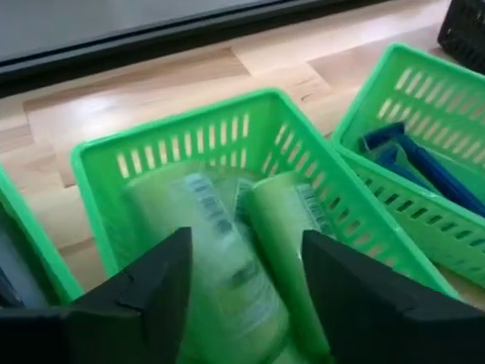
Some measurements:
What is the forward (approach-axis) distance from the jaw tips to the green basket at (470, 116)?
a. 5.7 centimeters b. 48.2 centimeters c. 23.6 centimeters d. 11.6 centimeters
d.
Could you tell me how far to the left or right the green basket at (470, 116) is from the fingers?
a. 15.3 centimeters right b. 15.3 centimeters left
a.
